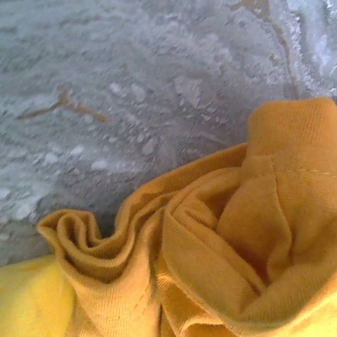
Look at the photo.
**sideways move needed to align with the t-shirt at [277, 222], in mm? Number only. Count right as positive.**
19

